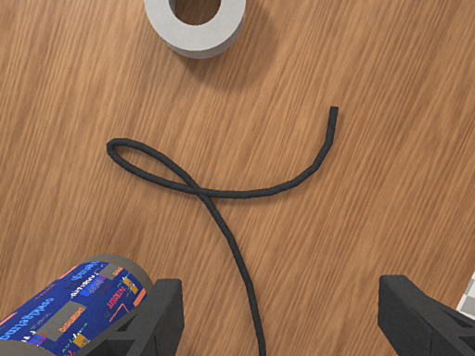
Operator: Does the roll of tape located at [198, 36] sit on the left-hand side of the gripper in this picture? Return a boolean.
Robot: True
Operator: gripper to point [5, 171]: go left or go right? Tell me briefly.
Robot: For point [5, 171], it's left.
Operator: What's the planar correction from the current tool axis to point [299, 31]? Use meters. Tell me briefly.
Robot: Slide 0.022 m to the right and 0.129 m up.
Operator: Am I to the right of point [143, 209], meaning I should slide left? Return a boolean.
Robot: True
